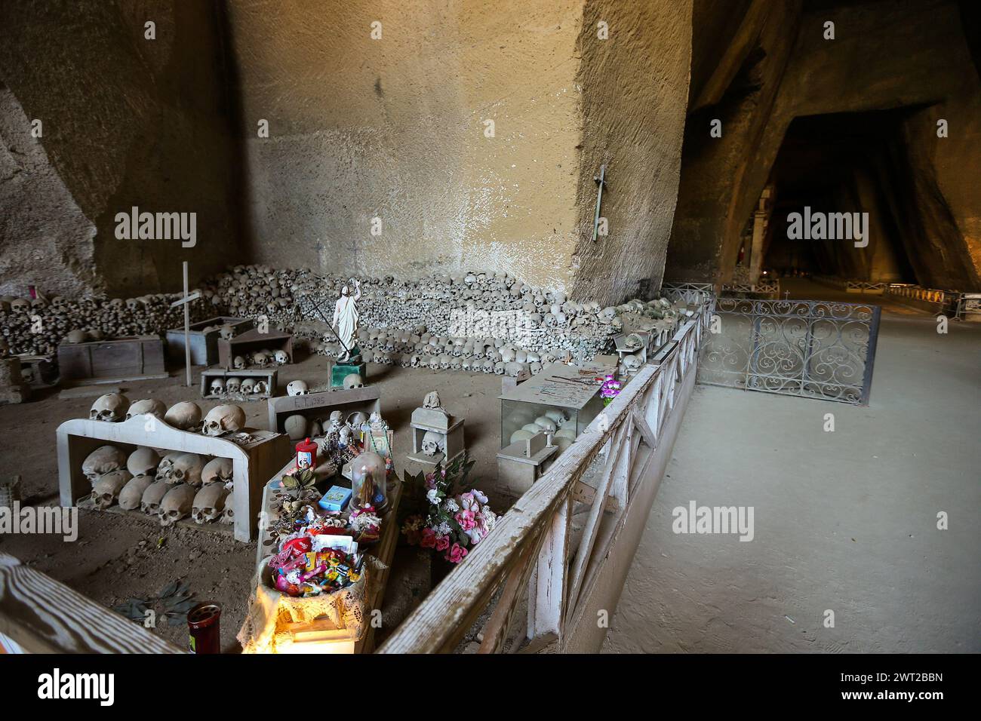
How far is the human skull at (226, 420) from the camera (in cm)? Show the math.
Edge pixels: (203, 420), (246, 420)
Actual span ≈ 34.0 cm
Apparent span = 246 - 203 = 43 px
Focal length ≈ 490 px
Depth = focal length · actual span / apparent span = 490 · 34.0 / 43 = 387.4 cm
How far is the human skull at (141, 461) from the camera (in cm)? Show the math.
Edge pixels: (126, 460), (159, 460)
Actual span ≈ 28.2 cm
Apparent span = 159 - 126 = 33 px
Depth = focal length · actual span / apparent span = 490 · 28.2 / 33 = 418.7 cm
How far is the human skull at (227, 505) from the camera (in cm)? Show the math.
Edge pixels: (232, 491), (224, 524)
Actual span ≈ 27.3 cm
Apparent span = √((232 - 224)² + (524 - 491)²) = 34 px
Depth = focal length · actual span / apparent span = 490 · 27.3 / 34 = 393.4 cm
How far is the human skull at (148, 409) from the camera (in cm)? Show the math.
Edge pixels: (128, 409), (166, 409)
Actual span ≈ 32.3 cm
Apparent span = 166 - 128 = 38 px
Depth = focal length · actual span / apparent span = 490 · 32.3 / 38 = 416.5 cm
